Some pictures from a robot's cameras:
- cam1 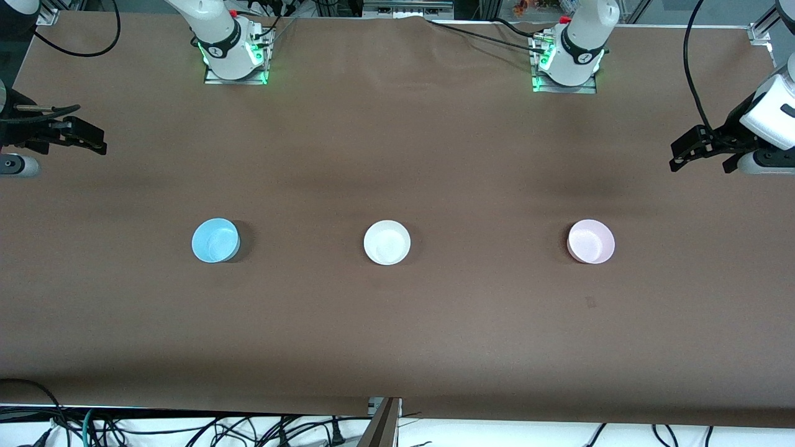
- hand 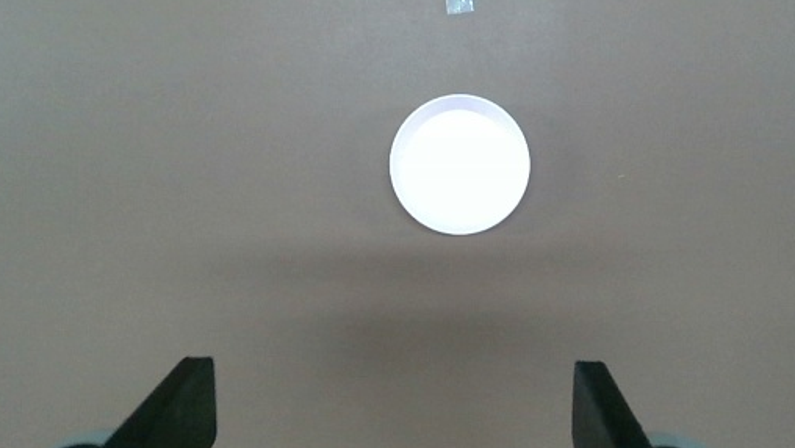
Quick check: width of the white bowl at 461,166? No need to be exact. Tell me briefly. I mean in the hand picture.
13 cm, roughly.
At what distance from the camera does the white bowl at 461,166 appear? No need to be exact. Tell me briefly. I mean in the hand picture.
I'd say 56 cm.
